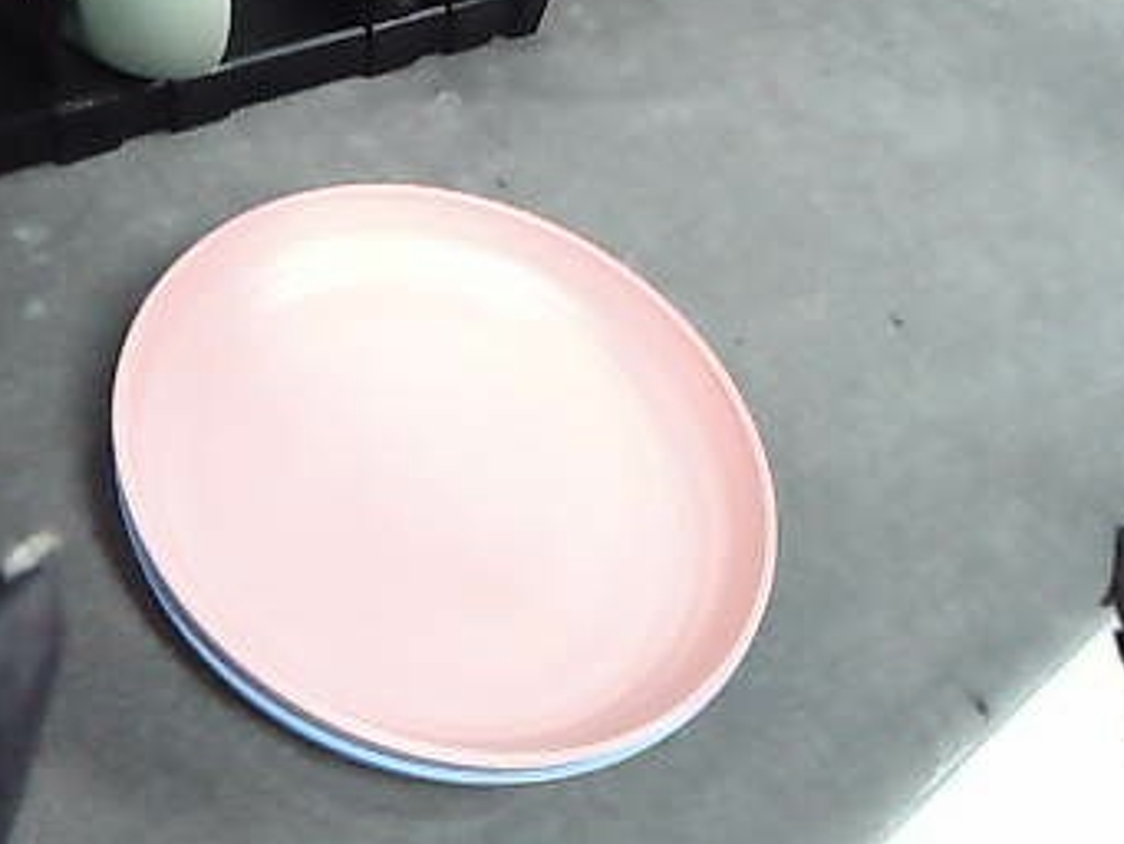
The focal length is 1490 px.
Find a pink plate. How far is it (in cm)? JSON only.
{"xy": [446, 476], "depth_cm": 46.3}
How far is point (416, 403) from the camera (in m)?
0.477
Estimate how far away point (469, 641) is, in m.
0.426
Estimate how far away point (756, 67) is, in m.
0.680
